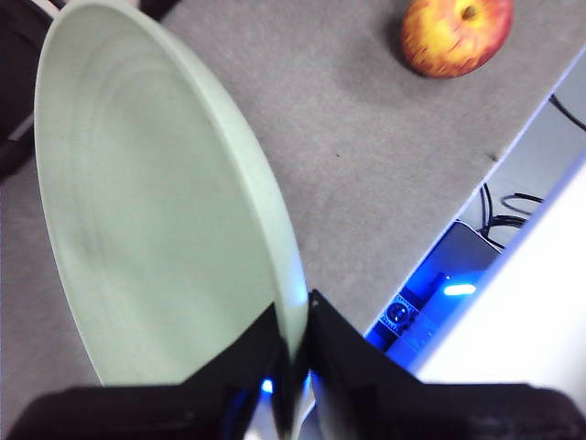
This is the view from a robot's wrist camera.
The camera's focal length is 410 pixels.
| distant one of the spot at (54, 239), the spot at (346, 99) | The spot at (346, 99) |
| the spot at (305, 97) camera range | 34.1 cm |
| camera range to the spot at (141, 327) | 21.8 cm |
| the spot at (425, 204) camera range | 32.9 cm |
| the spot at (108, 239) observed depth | 22.3 cm |
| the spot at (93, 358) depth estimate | 22.8 cm |
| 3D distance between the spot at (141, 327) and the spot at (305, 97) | 21.8 cm |
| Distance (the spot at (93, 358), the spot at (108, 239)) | 6.6 cm |
